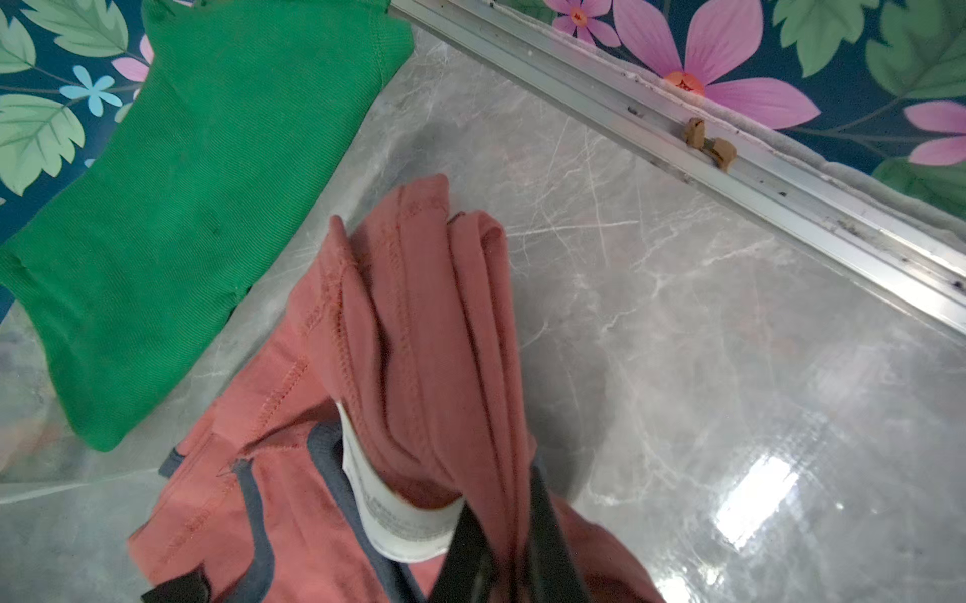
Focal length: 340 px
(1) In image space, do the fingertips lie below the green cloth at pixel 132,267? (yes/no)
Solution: Yes
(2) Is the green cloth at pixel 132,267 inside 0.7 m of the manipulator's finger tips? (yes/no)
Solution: Yes
